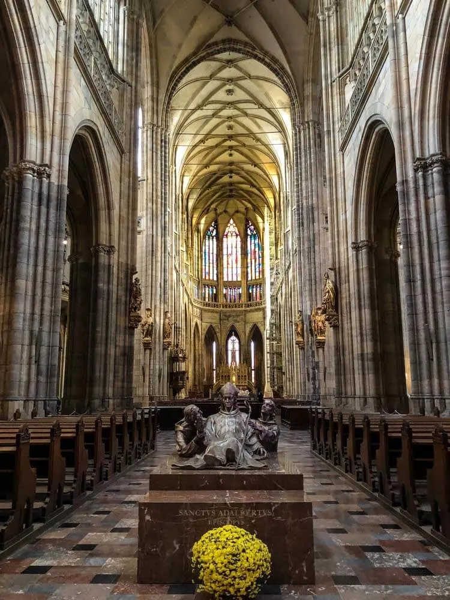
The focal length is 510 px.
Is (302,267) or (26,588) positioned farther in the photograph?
(302,267)

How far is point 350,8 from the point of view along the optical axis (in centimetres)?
1800

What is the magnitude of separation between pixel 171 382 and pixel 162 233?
10235 millimetres

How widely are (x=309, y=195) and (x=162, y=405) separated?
13.4 m

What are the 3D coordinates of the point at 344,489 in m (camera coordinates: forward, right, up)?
(7.73, 1.82, -2.89)

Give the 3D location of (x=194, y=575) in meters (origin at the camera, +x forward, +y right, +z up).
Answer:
(3.99, -0.24, -2.18)

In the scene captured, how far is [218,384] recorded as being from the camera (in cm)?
4631

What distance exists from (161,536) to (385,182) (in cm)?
1536

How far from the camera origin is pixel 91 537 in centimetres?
521

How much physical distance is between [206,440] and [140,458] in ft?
21.9

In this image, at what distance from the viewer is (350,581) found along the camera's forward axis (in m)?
3.99

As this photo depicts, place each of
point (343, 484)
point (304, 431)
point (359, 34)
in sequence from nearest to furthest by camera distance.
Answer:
point (343, 484) → point (359, 34) → point (304, 431)

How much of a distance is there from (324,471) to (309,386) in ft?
55.4

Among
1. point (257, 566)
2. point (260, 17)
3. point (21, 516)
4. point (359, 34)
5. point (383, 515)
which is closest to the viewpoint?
point (257, 566)

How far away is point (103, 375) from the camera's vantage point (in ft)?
51.1

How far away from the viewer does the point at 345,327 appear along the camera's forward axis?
16.7 metres

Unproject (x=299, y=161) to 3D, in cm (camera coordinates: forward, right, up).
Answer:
(2908, 426, 799)

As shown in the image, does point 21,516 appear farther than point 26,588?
Yes

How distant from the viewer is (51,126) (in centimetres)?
1122

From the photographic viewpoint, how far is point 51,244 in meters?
10.7

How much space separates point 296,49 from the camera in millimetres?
28234

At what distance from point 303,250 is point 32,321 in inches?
777

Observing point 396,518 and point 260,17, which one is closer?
point 396,518
